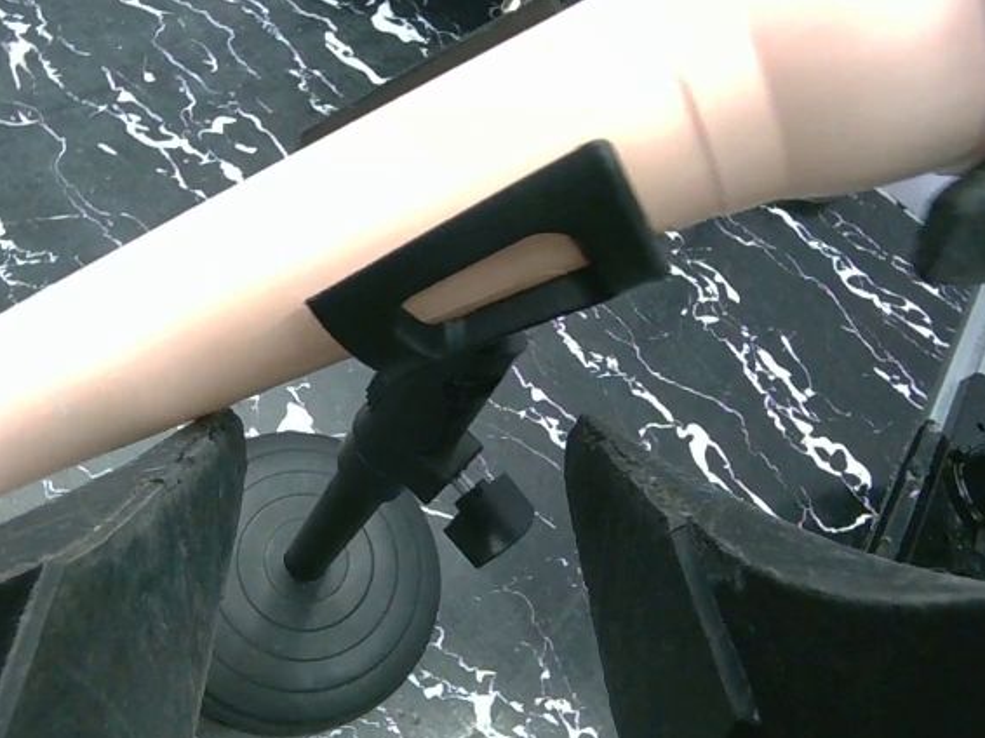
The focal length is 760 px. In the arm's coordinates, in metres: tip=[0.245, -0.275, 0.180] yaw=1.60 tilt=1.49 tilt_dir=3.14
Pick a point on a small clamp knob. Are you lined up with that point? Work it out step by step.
Small clamp knob: pixel (486, 530)
Where the gripper would land if lowered straight down: (402, 427)
Gap right in the image ~ 0.027 m
Gap up in the image ~ -0.010 m
Image right, in the arm's axes = (cos(yaw), sin(yaw)) = (cos(1.60), sin(1.60)) = (-0.029, 1.000)
Image up, in the arm's axes = (-sin(yaw), cos(yaw)) = (-1.000, -0.029)
Move = gap right * image right + gap up * image up = 0.027 * (-0.029, 1.000) + (-0.010) * (-1.000, -0.029) = (0.009, 0.027) m
New position = tip + move = (0.245, -0.275) + (0.009, 0.027) = (0.254, -0.248) m
Length of the move = sqrt(0.009**2 + 0.027**2) = 0.028 m
Lined up (within 0.02 m)? 0.028 >= 0.02, so no
